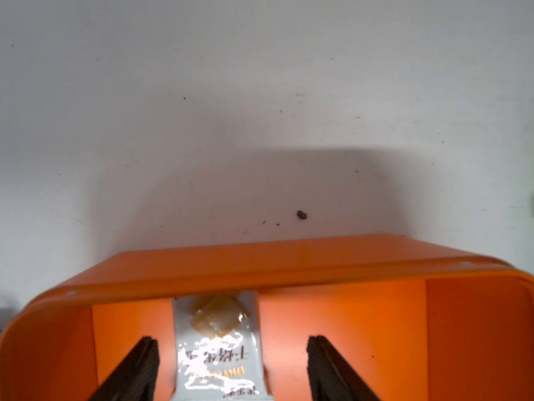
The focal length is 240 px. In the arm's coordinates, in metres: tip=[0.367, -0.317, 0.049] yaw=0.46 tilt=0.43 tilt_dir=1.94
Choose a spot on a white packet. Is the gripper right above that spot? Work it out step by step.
White packet: at (220, 368)
Spot straight below the gripper: (233, 317)
Offset right in the picture ≈ -0.007 m
Offset up in the picture ≈ -0.025 m
Picture right, in the arm's axes = (cos(yaw), sin(yaw)) = (cos(0.46), sin(0.46)) = (0.896, 0.444)
Picture up, in the arm's axes = (-sin(yaw), cos(yaw)) = (-0.444, 0.896)
Move = offset right * picture right + offset up * picture up = -0.007 * (0.896, 0.444) + (-0.025) * (-0.444, 0.896) = (0.005, -0.026) m
Target = tip + move = (0.367, -0.317) + (0.005, -0.026) = (0.372, -0.343) m
Length of the move = sqrt(0.005^2 + (-0.026)^2) = 0.026 m
Lined up (within 0.02 m)? 0.026 >= 0.02, so no
